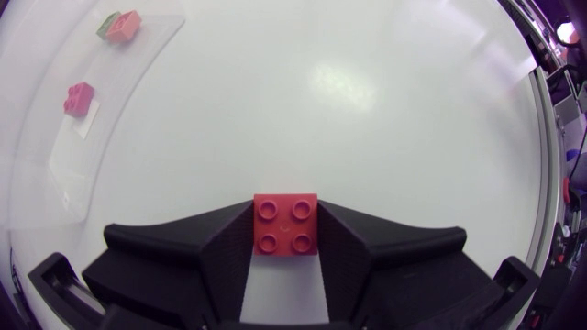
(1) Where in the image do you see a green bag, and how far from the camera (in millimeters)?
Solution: The camera can't see the green bag from here.
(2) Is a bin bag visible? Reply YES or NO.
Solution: NO
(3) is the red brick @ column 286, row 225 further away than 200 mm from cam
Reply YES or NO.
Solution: NO
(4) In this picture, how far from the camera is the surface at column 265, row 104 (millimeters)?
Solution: It's about 133 mm away.
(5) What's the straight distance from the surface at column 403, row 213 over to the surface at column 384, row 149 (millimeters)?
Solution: About 43 mm.
